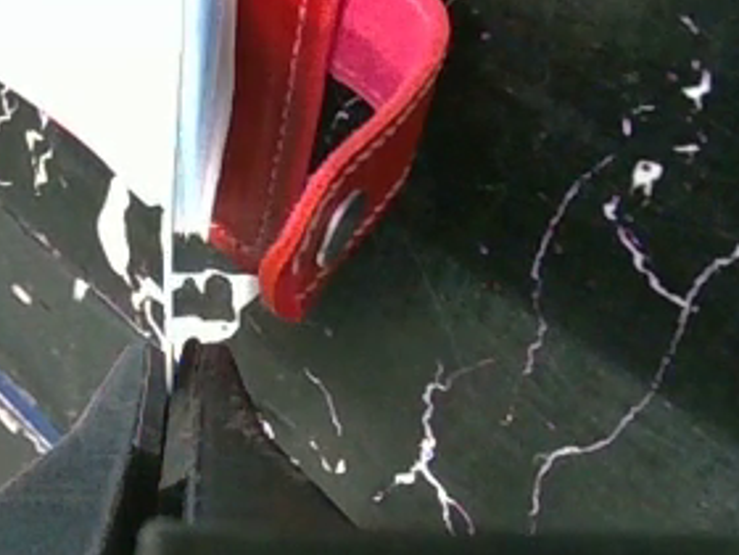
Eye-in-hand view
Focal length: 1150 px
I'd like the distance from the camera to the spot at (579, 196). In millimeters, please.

147 mm

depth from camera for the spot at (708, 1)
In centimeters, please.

12.4 cm

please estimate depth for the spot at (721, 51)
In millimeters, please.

126 mm

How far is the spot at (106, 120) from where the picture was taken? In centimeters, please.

18.3 cm

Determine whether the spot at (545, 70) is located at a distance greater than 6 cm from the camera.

yes

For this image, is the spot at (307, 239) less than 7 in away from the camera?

yes

